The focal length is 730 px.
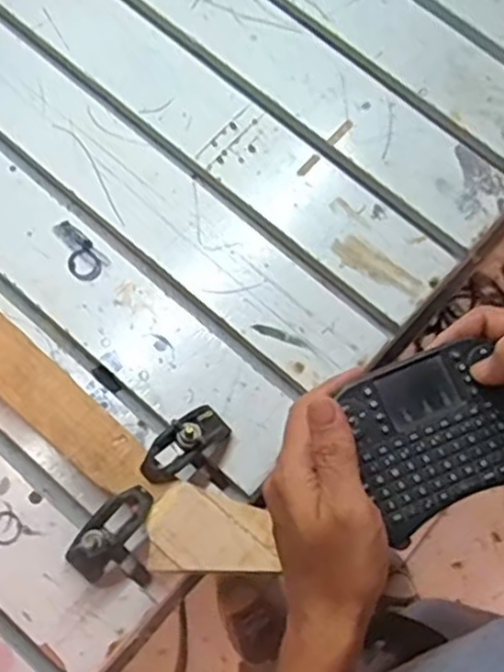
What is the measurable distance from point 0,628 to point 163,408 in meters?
0.23

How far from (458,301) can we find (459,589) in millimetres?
575

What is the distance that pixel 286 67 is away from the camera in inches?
29.57

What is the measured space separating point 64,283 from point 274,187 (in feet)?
0.72

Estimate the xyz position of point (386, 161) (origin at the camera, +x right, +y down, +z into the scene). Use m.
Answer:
(0.128, -0.166, 0.725)

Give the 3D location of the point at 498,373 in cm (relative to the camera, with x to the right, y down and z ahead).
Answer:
(14.0, 2.2, 42.4)

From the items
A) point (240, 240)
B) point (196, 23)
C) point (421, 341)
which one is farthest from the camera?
point (421, 341)

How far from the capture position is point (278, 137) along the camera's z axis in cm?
72.9

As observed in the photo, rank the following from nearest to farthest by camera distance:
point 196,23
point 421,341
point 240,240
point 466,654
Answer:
point 466,654
point 240,240
point 196,23
point 421,341

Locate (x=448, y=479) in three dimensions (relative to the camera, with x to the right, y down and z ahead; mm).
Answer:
(113, 84, 424)

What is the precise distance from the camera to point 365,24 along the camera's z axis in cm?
77.4

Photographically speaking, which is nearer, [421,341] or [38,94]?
[38,94]

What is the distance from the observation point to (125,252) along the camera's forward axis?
0.68 metres

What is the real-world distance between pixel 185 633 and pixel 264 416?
0.81 metres

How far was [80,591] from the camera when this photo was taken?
22.36 inches

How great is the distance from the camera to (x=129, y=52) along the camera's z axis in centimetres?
74.6

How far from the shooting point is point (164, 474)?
57.5 cm

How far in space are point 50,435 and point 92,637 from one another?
0.544ft

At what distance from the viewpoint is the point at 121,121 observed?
2.363ft

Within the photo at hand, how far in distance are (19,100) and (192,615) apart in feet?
3.16

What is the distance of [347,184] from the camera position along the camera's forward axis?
71.6 centimetres

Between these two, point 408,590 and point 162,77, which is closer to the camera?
point 162,77

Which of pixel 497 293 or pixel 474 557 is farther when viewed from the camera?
pixel 497 293
